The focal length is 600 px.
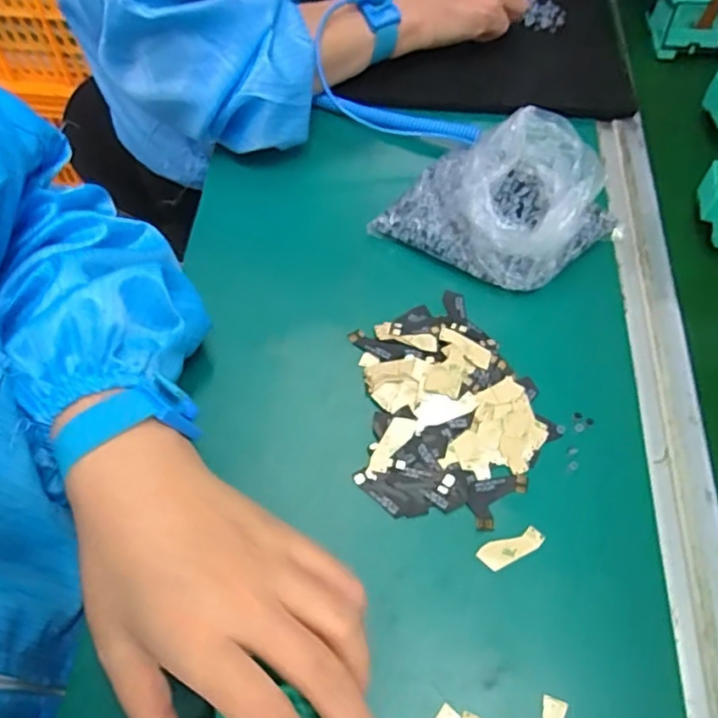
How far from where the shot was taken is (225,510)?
26.0 cm

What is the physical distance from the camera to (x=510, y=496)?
34.4cm

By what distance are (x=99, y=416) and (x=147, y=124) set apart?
16.96 inches

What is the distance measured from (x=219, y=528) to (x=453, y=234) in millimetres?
260

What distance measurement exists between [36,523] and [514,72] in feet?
1.70

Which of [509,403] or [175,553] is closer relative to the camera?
[175,553]

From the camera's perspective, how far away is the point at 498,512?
0.34m

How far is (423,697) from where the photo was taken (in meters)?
0.29

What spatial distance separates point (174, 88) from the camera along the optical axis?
1.372ft

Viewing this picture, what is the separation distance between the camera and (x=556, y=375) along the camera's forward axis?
1.269ft

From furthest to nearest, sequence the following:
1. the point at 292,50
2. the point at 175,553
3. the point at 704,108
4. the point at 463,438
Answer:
the point at 704,108
the point at 292,50
the point at 463,438
the point at 175,553

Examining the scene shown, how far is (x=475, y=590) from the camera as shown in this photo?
31.7cm

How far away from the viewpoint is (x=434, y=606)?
0.31 m

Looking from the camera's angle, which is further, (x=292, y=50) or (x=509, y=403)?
(x=292, y=50)

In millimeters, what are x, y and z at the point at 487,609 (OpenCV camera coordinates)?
(66, 132, 312)

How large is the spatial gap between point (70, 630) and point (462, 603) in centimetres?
20.3

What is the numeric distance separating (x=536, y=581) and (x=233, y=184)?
34.6cm

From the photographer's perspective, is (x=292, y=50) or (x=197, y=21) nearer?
(x=197, y=21)

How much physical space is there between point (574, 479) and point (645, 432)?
0.189ft

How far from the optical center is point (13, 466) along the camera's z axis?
0.25 metres

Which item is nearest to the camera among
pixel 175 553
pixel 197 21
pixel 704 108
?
pixel 175 553

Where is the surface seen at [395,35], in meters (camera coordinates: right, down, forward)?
(0.027, -0.251, 0.490)

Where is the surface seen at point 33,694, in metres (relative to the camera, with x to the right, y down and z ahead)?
(-0.155, 0.160, 0.269)
